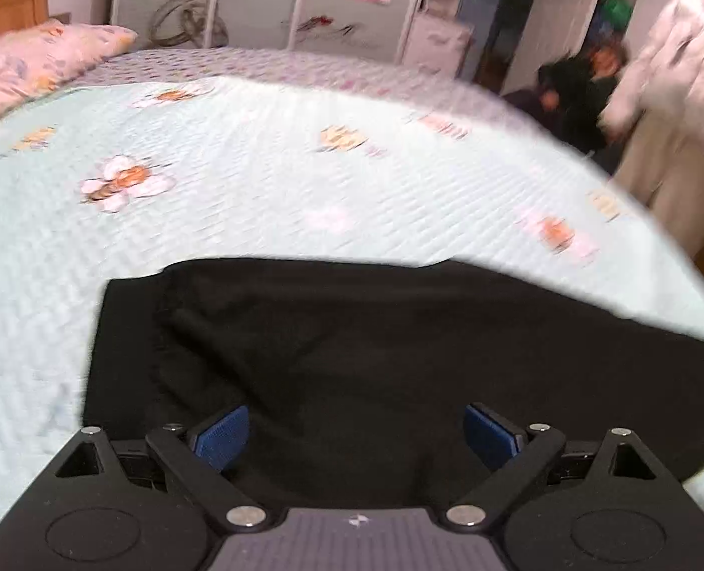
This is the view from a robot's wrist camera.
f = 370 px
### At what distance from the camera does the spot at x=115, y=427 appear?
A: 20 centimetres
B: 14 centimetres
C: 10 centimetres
B

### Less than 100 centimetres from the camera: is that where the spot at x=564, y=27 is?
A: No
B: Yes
A

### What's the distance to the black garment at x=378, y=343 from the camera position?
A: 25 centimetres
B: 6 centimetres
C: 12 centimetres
A

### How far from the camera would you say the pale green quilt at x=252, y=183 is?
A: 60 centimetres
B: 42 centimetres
B

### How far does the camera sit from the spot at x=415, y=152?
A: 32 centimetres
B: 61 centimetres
B

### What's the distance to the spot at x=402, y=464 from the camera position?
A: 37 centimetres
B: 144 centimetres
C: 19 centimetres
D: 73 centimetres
C

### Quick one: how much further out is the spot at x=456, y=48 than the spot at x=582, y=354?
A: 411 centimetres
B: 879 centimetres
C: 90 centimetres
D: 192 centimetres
D

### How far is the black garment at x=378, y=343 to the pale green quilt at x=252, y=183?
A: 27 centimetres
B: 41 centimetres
A

